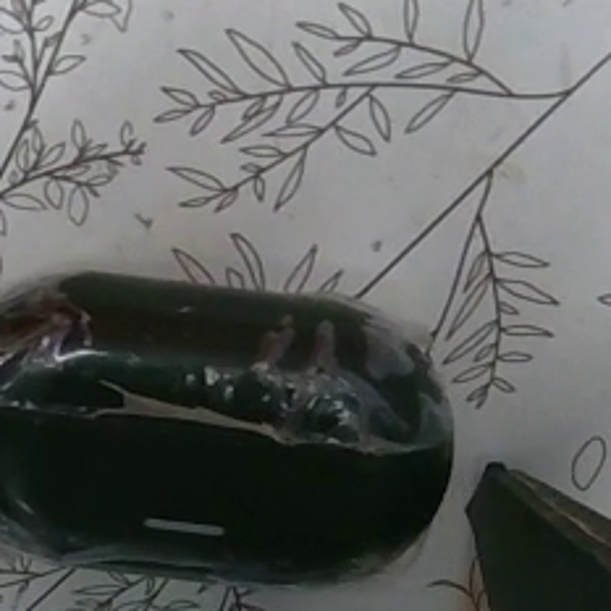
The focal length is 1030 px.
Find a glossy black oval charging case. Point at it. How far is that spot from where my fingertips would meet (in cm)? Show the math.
Where the fingertips would meet: at (182, 490), depth ≈ 14.9 cm
Glossy black oval charging case: at (192, 420), depth ≈ 12.2 cm
Forward = object depth - fingertip depth = 12.2 - 14.9 = -2.7 cm
Right of the fingertips ≈ 0.1 cm
Down from the fingertips ≈ -1.1 cm
Distance = √(forward² + right² + down²) = √((-2.7)² + 0.1² + (-1.1)²) = 2.9 cm
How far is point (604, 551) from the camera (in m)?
0.108
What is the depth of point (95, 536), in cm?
12.8
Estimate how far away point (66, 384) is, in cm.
12.2
